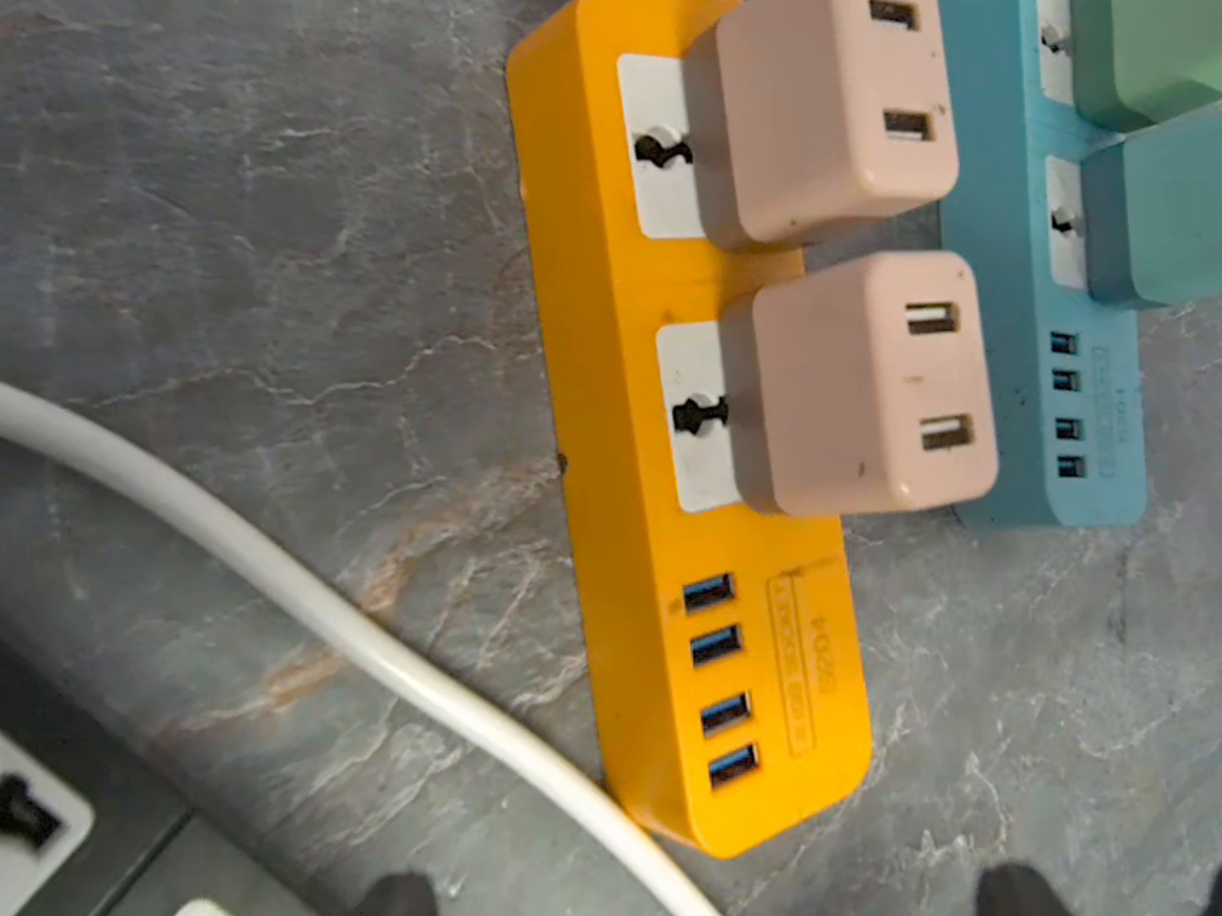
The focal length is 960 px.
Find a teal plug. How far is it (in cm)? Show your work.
Pixel: (1189, 193)
Endpoints: (1182, 118), (1198, 298)
Apparent span = √((1198 - 1182)² + (298 - 118)²) = 181 px
Physical span ≈ 4.4 cm
Distance = focal length · physical span / apparent span = 960 · 4.4 / 181 = 23.3 cm
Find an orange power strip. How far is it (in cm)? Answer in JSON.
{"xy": [715, 596], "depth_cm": 18.9}
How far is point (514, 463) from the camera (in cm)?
19.7
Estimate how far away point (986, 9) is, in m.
0.273
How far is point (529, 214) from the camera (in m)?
0.203
